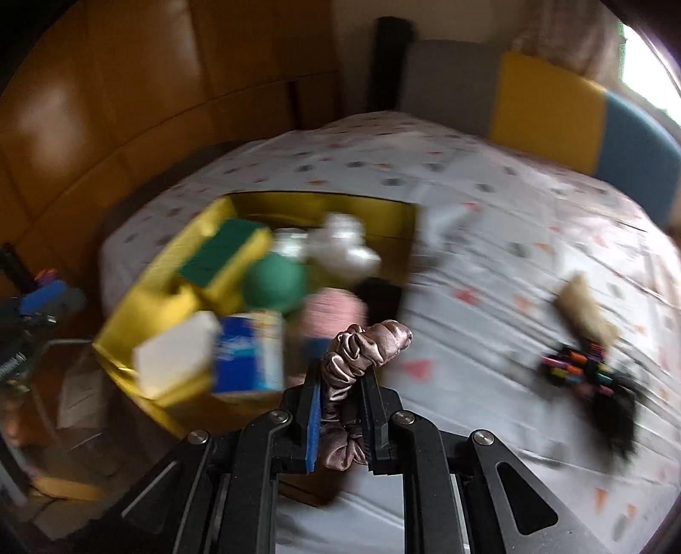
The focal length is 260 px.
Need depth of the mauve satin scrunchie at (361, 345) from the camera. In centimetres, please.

Its depth is about 10.4 centimetres.

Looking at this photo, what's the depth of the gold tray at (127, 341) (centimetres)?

Estimated at 22.1 centimetres.

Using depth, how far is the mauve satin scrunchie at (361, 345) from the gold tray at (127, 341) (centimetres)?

Close to 27.4 centimetres.

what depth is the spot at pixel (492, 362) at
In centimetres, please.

19.3 centimetres or so.

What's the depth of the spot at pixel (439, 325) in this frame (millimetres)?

Around 219 millimetres.

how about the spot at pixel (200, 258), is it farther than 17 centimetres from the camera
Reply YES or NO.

YES

